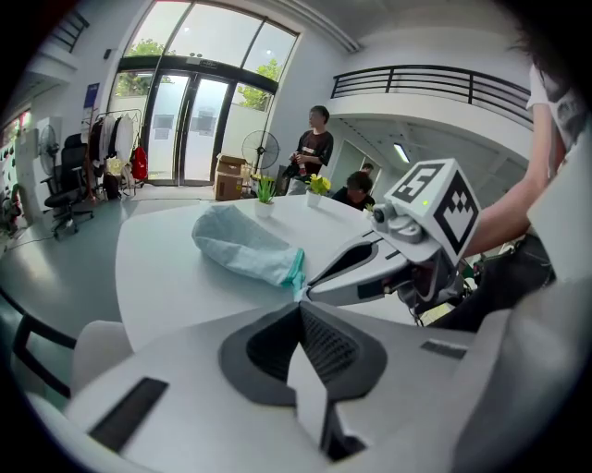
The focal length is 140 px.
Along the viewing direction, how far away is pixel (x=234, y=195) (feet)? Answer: about 8.0 feet
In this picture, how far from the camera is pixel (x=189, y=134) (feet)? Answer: about 6.5 feet
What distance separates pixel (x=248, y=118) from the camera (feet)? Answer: about 7.9 feet
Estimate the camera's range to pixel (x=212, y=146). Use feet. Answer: about 7.7 feet
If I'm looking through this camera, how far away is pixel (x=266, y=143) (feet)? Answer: about 8.7 feet
